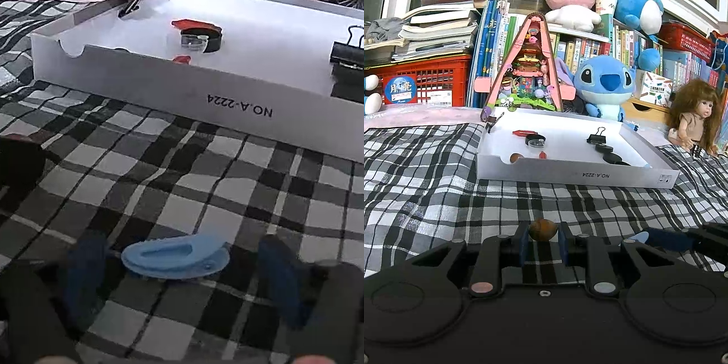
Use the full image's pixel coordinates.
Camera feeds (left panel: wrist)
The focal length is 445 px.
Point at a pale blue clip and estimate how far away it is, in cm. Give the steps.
Pixel: (175, 257)
Endpoints: (123, 264), (229, 252)
Size in pixels = sqrt((229 - 123)^2 + (264 - 252)^2) = 107 px
True size ≈ 4.0 cm
Depth = focal length * true size / size in pixels = 445 * 4.0 / 107 = 16.6 cm
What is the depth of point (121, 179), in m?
0.21
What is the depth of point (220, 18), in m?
0.42
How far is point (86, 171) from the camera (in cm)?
21.5
